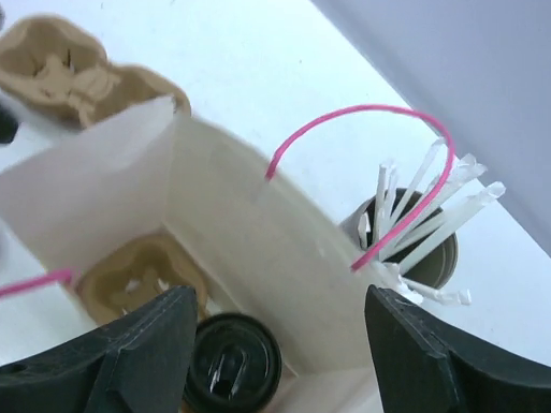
distance gripper fingertips→the black sip lid at (x=235, y=365)? [millimetres] Format: JSON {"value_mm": 221}
How far across, left or right, is the bag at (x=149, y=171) from the jaws? [millimetres] Format: JSON Count left as positive. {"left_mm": 88}
From the camera, how far is the bag? [millimetres] Format: JSON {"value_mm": 290}
